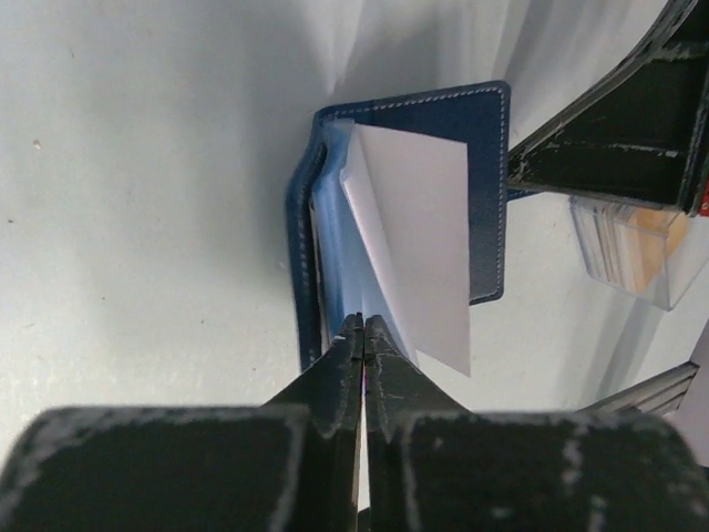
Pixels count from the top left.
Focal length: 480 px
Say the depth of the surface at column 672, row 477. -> Roughly 3.0 centimetres.
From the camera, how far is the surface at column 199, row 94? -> Roughly 15.3 centimetres.
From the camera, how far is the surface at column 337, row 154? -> Roughly 15.7 centimetres.
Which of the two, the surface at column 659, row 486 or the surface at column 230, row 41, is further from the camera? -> The surface at column 230, row 41.
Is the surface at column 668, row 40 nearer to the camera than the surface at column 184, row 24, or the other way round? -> The surface at column 184, row 24.
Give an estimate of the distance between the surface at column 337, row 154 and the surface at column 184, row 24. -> Roughly 5.9 centimetres.
